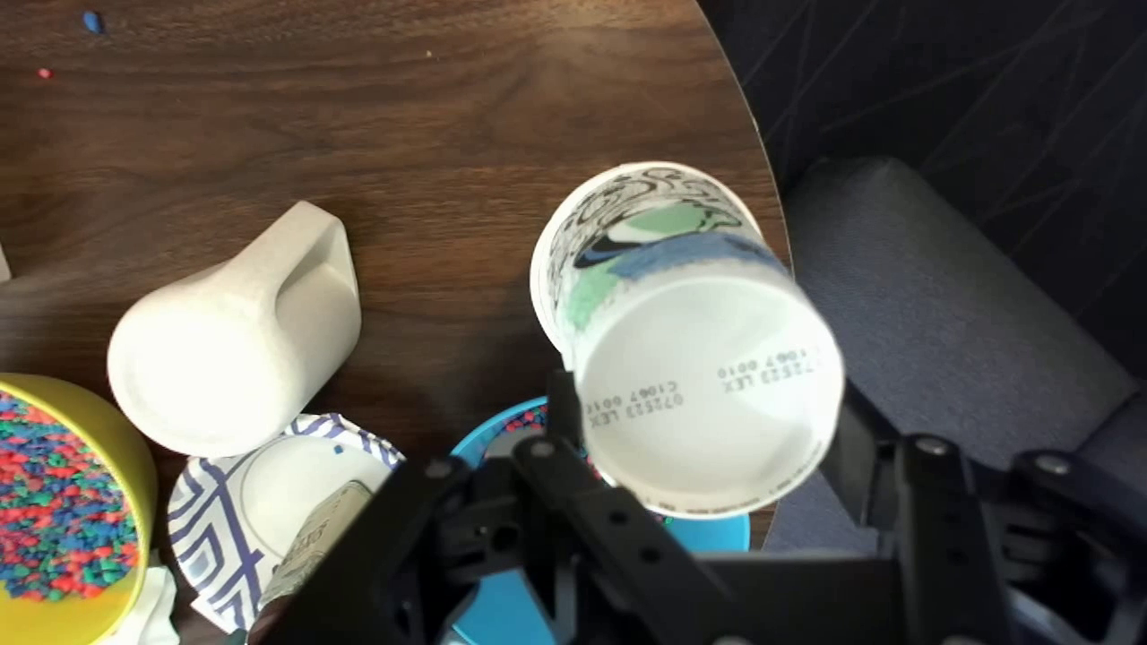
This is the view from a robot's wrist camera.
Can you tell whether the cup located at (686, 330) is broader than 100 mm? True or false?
false

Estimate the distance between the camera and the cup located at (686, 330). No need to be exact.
The cup located at (686, 330) sits about 151 mm away.

